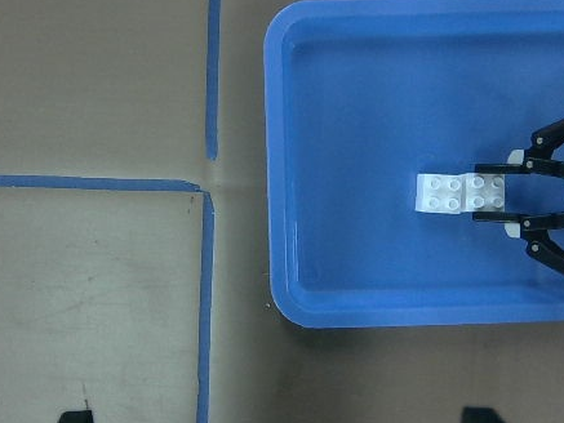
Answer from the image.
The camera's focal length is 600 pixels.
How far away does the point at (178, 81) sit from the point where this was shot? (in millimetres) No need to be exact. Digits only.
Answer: 507
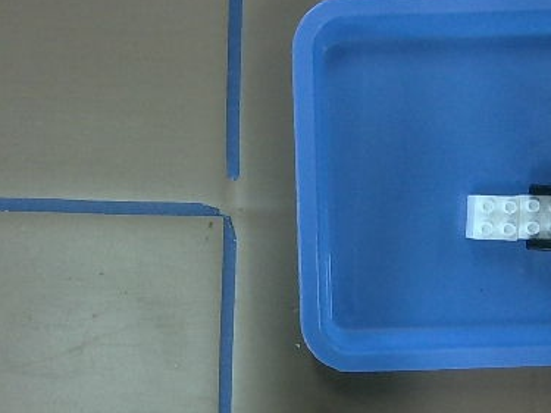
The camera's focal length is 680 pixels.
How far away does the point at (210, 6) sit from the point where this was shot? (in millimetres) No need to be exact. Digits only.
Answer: 513
